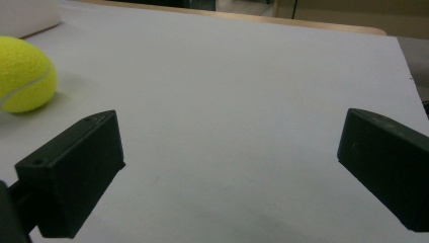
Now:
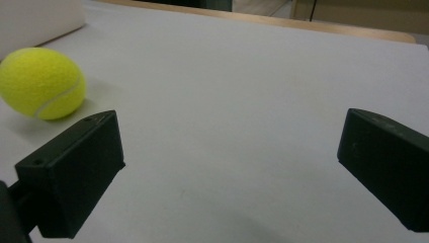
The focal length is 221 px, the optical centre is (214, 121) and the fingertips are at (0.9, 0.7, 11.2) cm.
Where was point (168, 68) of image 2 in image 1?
[147, 62]
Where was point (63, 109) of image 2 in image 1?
[31, 101]
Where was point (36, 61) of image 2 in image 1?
[1, 48]
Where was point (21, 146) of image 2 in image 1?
out of view
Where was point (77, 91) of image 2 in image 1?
[47, 82]
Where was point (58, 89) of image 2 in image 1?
[24, 78]
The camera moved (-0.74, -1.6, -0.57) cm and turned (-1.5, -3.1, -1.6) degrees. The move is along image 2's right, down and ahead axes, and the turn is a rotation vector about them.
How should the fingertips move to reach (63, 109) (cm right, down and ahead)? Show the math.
Match in image 1: (31, 101)
Lens distortion: small
With the camera's turn undone = (31, 101) rotated by (1.5, 3.1, 1.6) degrees = (50, 91)
Disparity in y = 91 − 109 = -18 px
Pixels from centre = 91 − 121 = -30 px
Depth = (focal length × move down − pixels from centre × move ahead) / disparity = (221 × (-1.6) − (-30) × (-0.57)) / (-18) = (-353.6 − 17.1) / (-18) = -370.7 / (-18) = 20.6 cm
Right of the camera = (x − centre x) × depth / focal length = (63 − 214) × 20.6 / 221 = -14.1 cm
Down from the camera = (y − centre y) × depth / focal length = (109 − 121) × 20.6 / 221 = -1.1 cm
Offset = (right, down, depth) − fingertips = (-14.1, -1.1, 20.6) − (0.9, 0.7, 11.2) = (-15.0, -1.8, 9.4) cm
Between the fingers? no
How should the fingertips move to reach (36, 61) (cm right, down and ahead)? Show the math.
Match in image 1: (1, 48)
Lens distortion: small
With the camera's turn undone = (1, 48) rotated by (1.5, 3.1, 1.6) degrees = (23, 40)
Disparity in y = 40 − 61 = -21 px
Pixels from centre = 40 − 121 = -81 px
Depth = (focal length × move down − pixels from centre × move ahead) / disparity = (221 × (-1.6) − (-81) × (-0.57)) / (-21) = (-353.6 − 46.17) / (-21) = -399.77 / (-21) = 19.0 cm
Right of the camera = (x − centre x) × depth / focal length = (36 − 214) × 19.0 / 221 = -15.3 cm
Down from the camera = (y − centre y) × depth / focal length = (61 − 121) × 19.0 / 221 = -5.2 cm
Offset = (right, down, depth) − fingertips = (-15.3, -5.2, 19.0) − (0.9, 0.7, 11.2) = (-16.2, -5.9, 7.8) cm
Between the fingers? no
